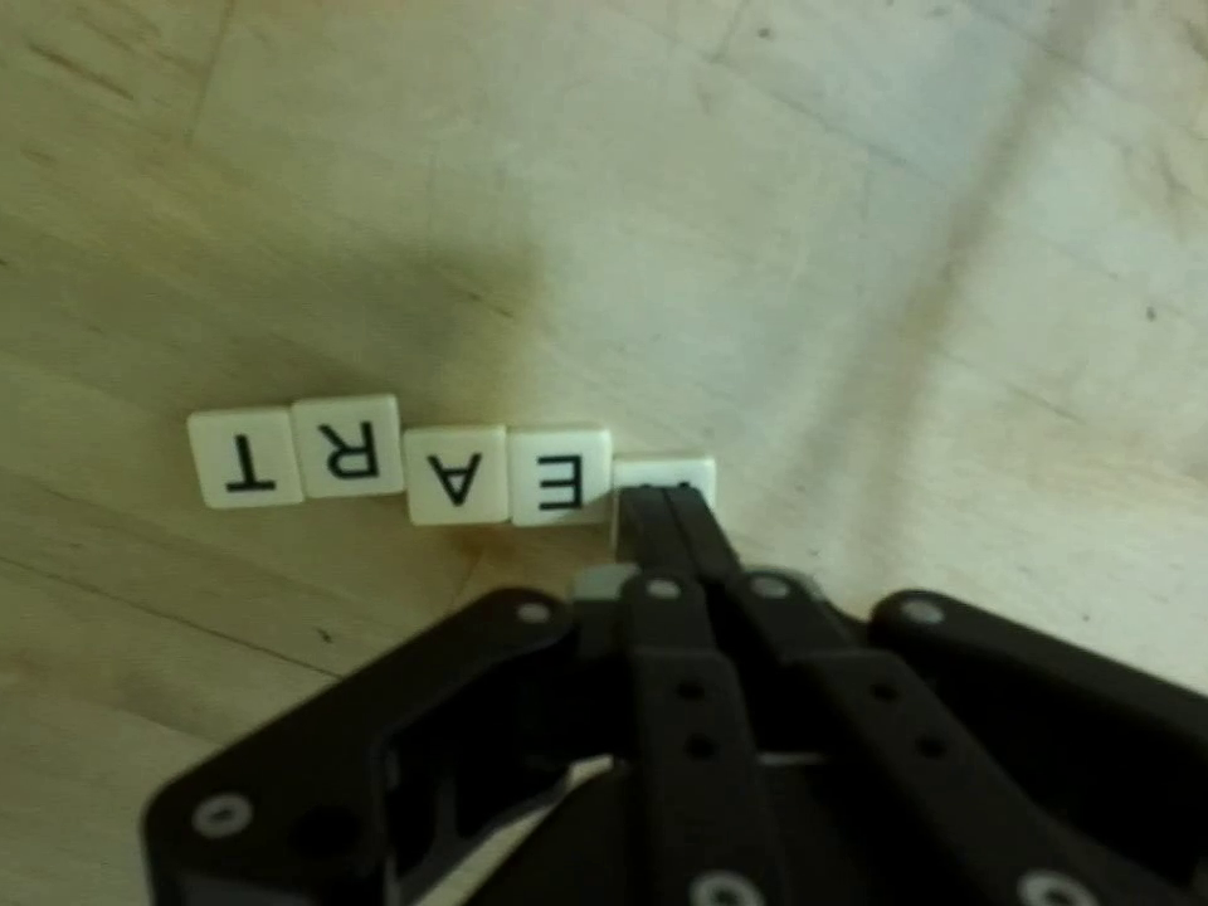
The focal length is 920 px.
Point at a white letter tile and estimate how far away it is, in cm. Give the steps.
Position in the image: (665, 471)
Opposite edges: (614, 461), (718, 484)
Size in pixels = √((718 - 614)² + (484 - 461)²) = 107 px
Physical size ≈ 2.0 cm
Distance = focal length · physical size / size in pixels = 920 · 2.0 / 107 = 17.2 cm
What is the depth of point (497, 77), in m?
0.14
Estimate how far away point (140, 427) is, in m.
0.17
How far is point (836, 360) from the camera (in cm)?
16.3
